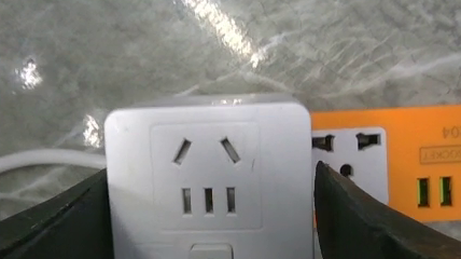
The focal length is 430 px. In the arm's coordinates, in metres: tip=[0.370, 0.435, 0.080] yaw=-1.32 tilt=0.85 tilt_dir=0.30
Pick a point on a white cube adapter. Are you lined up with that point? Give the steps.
White cube adapter: at (211, 173)
Going straight down, the gripper lands at: (218, 174)
Gap right in the image ≈ 0.001 m
Gap up in the image ≈ 0.004 m
Image right, in the arm's axes = (cos(yaw), sin(yaw)) = (cos(-1.32), sin(-1.32)) = (0.248, -0.969)
Image up, in the arm's axes = (-sin(yaw), cos(yaw)) = (0.969, 0.248)
Move = gap right × image right + gap up × image up = 0.001 × (0.248, -0.969) + 0.004 × (0.969, 0.248) = (0.004, 0.000) m
New position = tip + move = (0.370, 0.435) + (0.004, 0.000) = (0.374, 0.435) m
Length of the move = √(0.004² + 0.000²) = 0.004 m
Lined up (within 0.02 m)? 0.004 < 0.02, so yes
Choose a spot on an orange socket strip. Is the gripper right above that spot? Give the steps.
Orange socket strip: at (460, 161)
Going straight down, the gripper lands at: (218, 174)
Gap right in the image ≈ 0.097 m
Gap up in the image ≈ 0.001 m
Image right, in the arm's axes = (cos(yaw), sin(yaw)) = (cos(-1.32), sin(-1.32)) = (0.248, -0.969)
Image up, in the arm's axes = (-sin(yaw), cos(yaw)) = (0.969, 0.248)
Move = gap right × image right + gap up × image up = 0.097 × (0.248, -0.969) + 0.001 × (0.969, 0.248) = (0.025, -0.094) m
New position = tip + move = (0.370, 0.435) + (0.025, -0.094) = (0.395, 0.341) m
Length of the move = √(0.025² + (-0.094)²) = 0.097 m
Lined up (within 0.02 m)? 0.097 ≥ 0.02, so no
